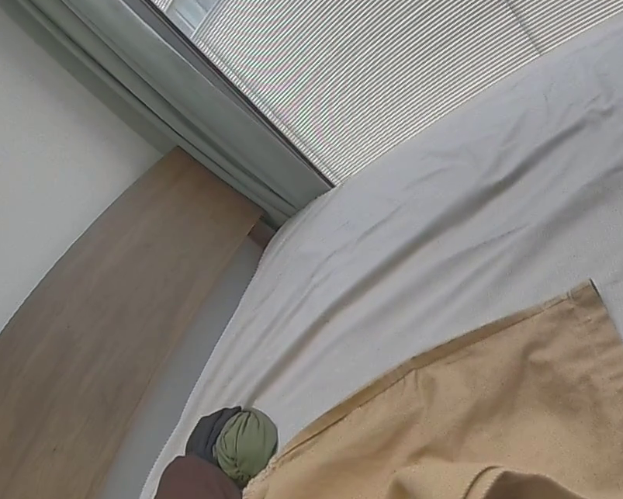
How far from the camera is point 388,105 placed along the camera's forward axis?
123.2cm

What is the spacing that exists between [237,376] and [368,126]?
34.35 inches

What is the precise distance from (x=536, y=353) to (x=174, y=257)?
117.5 cm

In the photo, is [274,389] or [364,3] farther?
[364,3]

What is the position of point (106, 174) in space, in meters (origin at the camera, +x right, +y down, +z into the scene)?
(-0.684, -0.249, 1.353)

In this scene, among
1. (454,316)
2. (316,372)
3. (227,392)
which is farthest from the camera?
(227,392)

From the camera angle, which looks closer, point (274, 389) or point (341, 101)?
point (274, 389)

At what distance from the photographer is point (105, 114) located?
144.2 cm

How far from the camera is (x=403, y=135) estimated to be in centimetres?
127.1

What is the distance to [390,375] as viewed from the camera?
40.9cm

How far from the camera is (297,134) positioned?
1.421 meters

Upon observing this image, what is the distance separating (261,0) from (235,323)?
94.3 cm

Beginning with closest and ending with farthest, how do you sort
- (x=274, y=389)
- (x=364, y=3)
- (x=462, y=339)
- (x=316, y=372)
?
(x=462, y=339) → (x=316, y=372) → (x=274, y=389) → (x=364, y=3)

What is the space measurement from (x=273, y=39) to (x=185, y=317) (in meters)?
0.865

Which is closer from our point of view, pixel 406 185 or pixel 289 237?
pixel 406 185

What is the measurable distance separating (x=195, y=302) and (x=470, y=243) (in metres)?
0.952

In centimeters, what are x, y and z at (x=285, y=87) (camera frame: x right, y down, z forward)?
(-10.4, -52.4, 133.1)

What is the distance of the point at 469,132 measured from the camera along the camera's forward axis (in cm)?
79.0

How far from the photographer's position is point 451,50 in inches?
41.69

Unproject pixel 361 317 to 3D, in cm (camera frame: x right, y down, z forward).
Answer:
(7.1, 9.7, 58.0)

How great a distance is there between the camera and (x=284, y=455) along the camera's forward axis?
1.570 ft

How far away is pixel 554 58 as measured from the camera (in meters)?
0.755

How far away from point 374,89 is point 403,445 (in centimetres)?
112.2
